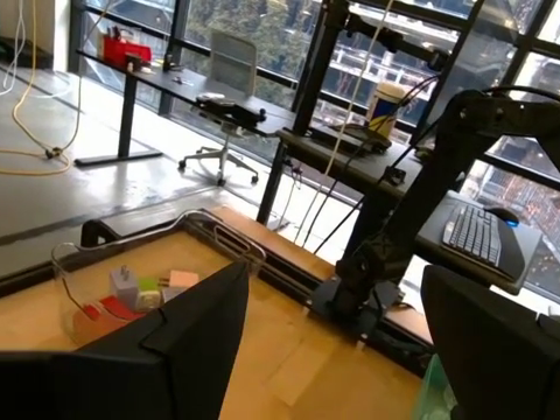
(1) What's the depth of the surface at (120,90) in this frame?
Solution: 172in.
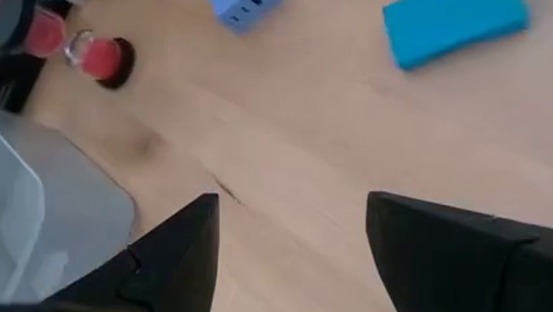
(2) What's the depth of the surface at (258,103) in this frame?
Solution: 11in.
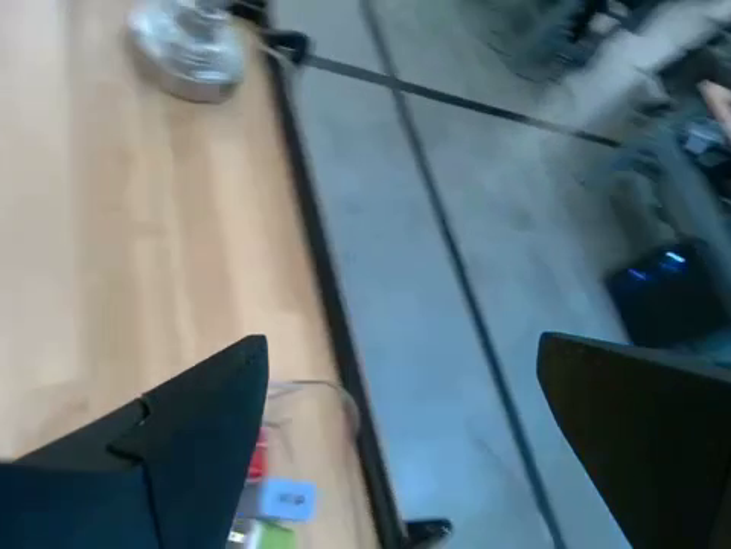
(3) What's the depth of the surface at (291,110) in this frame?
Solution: 25in.
